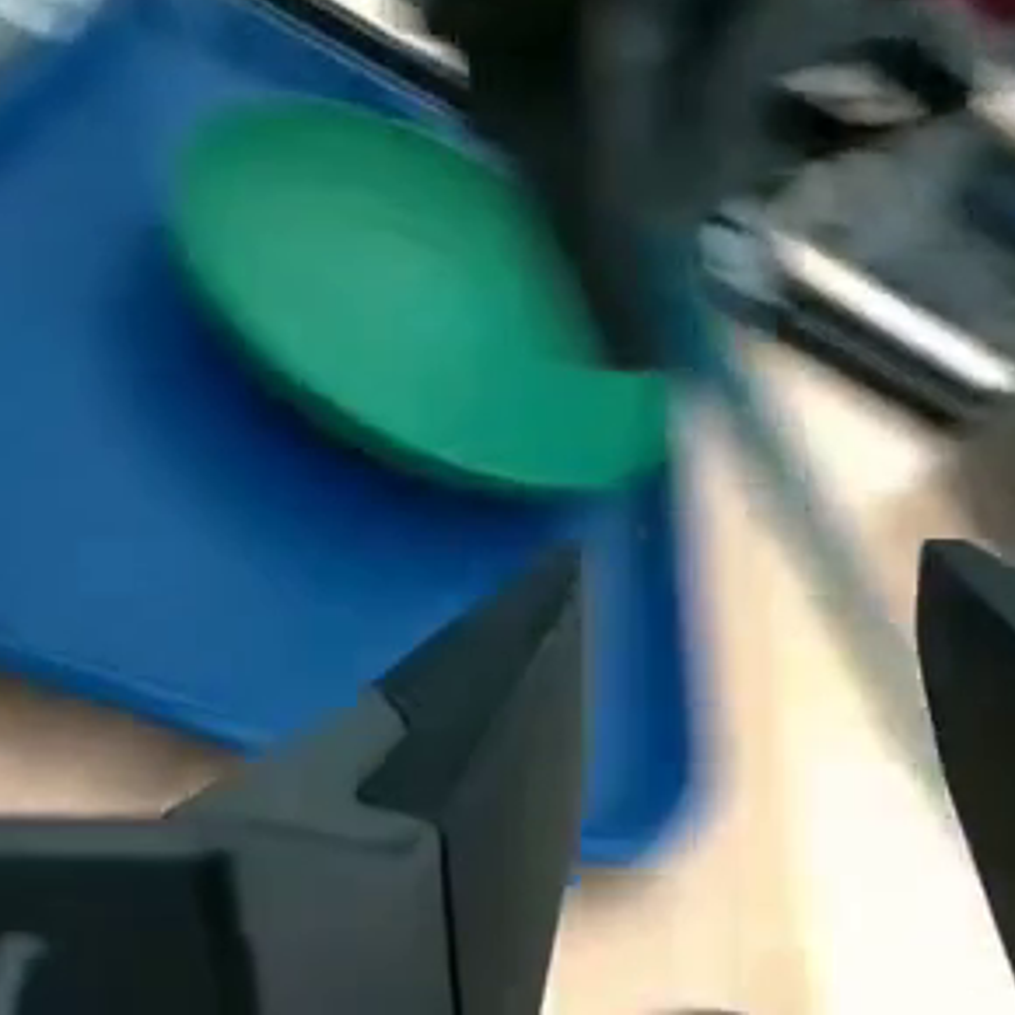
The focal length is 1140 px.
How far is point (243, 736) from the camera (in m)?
0.320
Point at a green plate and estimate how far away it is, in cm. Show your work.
Position in the image: (376, 267)
Edge pixels: (236, 110), (579, 488)
Span in pixels = sqrt((579 - 236)**2 + (488 - 110)**2) = 510 px
True span ~ 24.1 cm
Distance from the camera = focal length * true span / span in pixels = 1140 * 24.1 / 510 = 53.9 cm
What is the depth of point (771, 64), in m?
0.214
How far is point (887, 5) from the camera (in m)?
0.238
